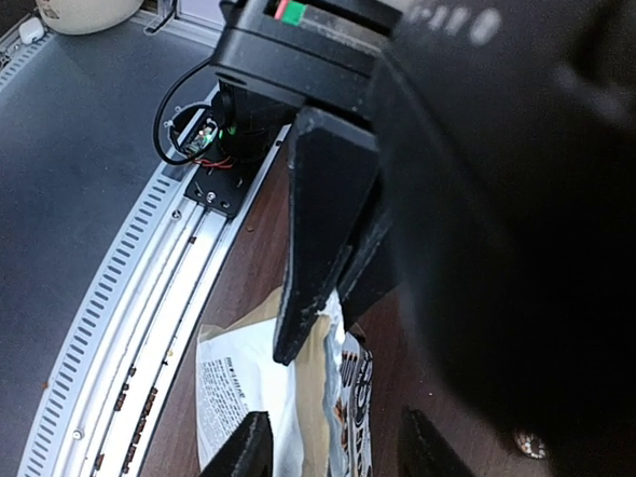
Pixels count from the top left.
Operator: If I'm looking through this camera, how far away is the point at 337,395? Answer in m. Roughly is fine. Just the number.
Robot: 0.09
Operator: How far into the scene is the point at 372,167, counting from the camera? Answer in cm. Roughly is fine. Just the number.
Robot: 8
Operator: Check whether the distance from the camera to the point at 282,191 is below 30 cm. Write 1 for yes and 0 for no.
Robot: 0
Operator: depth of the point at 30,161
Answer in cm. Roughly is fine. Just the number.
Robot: 38
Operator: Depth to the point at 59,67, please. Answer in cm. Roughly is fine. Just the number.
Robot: 44
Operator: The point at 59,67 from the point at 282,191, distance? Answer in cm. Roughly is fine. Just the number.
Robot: 42
